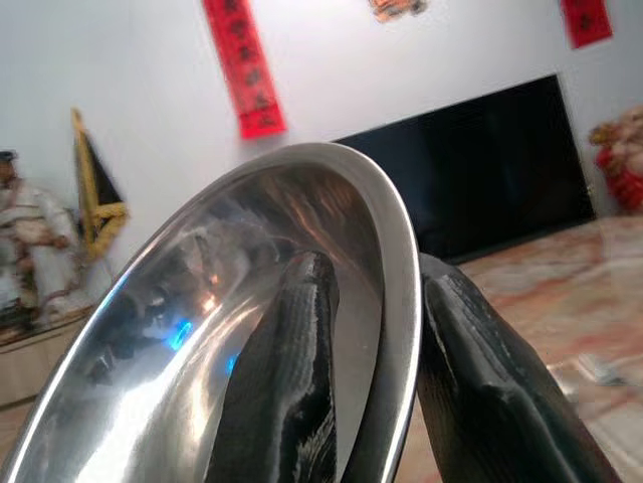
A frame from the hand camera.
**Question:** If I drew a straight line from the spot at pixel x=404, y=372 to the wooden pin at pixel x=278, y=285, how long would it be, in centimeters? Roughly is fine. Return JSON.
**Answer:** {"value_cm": null}

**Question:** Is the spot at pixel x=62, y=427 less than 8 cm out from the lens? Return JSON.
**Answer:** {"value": false}

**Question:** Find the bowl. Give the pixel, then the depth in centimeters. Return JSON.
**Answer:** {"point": [191, 351], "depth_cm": 19}

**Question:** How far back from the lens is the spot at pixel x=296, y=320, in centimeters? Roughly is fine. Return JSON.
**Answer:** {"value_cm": 7}

